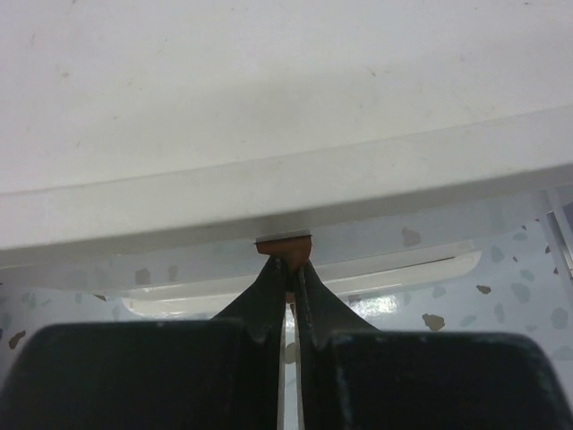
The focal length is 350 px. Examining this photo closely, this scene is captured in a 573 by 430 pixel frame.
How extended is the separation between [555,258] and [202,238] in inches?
13.79

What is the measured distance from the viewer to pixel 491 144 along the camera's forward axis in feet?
0.306

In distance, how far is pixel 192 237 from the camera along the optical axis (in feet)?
0.332

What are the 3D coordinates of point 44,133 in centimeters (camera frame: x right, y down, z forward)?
(-9.0, -3.2, 12.6)

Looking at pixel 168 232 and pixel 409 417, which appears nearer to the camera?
pixel 409 417

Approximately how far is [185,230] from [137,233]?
0.50 inches

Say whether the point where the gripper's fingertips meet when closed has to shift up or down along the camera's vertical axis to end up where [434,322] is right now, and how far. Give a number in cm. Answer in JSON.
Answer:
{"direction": "down", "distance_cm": 7.4}

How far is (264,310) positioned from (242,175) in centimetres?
3.6

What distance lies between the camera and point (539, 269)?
0.321 m

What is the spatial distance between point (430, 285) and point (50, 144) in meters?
0.304

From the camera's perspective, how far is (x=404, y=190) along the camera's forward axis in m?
0.092

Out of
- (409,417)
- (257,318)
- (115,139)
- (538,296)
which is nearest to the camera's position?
(409,417)

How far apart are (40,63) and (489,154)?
0.549ft

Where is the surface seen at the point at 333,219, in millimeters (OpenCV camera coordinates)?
(11, 0, 102)

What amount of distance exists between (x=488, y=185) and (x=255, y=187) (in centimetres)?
6.4

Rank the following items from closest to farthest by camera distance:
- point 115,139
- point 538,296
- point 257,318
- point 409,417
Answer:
1. point 409,417
2. point 257,318
3. point 115,139
4. point 538,296

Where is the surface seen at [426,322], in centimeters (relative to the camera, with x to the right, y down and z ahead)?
(11.9, 9.2, 31.4)

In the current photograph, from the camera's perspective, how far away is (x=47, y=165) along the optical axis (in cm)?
12.3

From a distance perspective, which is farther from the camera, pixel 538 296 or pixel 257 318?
pixel 538 296

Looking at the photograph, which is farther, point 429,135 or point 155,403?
point 429,135

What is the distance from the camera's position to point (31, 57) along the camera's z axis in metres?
0.139

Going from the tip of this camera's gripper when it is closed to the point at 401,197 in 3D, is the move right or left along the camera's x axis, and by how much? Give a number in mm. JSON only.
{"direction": "right", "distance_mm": 30}

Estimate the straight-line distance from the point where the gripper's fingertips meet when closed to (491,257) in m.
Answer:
0.258

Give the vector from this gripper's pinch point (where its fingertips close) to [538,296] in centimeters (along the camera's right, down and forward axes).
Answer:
(22.3, 5.1, 16.5)

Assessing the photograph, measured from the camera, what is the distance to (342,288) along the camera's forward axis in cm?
30.0

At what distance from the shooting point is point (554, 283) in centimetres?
31.7

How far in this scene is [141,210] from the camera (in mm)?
94
